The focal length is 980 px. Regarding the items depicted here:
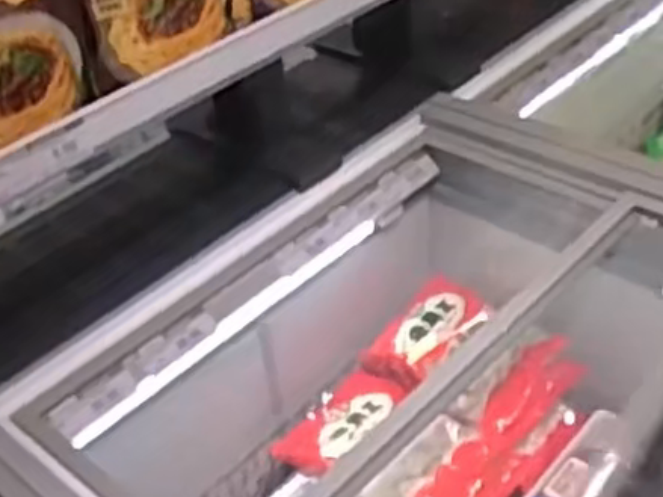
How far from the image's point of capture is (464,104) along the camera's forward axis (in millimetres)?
1367

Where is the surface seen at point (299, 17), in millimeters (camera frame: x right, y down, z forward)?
(-35, -251, 1053)

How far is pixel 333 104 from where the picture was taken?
4.997 feet

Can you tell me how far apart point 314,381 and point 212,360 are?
193 mm

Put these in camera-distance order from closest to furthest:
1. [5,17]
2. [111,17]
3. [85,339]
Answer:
[5,17] < [111,17] < [85,339]

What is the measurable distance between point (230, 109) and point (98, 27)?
13.58 inches

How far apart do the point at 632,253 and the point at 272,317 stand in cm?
43.5

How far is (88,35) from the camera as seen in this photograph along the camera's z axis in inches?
35.35

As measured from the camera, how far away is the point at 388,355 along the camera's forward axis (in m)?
1.28

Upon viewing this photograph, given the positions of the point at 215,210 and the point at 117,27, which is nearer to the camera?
the point at 117,27

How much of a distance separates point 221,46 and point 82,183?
33.5 centimetres

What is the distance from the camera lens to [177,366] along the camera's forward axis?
3.595 feet

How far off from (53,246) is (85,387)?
0.20m

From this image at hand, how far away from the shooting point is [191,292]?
3.620ft

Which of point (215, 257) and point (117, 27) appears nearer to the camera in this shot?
point (117, 27)

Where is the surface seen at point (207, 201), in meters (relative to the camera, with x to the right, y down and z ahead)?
(-0.152, -0.058, 1.201)

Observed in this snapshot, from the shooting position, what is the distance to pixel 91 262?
1.14 meters

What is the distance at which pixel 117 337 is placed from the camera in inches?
41.73

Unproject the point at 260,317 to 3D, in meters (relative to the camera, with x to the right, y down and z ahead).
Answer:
(-0.085, 0.083, 1.183)

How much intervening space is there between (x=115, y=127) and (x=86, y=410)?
11.38 inches

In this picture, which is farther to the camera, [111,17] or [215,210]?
[215,210]

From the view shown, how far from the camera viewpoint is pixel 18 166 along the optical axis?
2.804ft

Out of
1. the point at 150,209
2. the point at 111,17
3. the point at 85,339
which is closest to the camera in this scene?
the point at 111,17
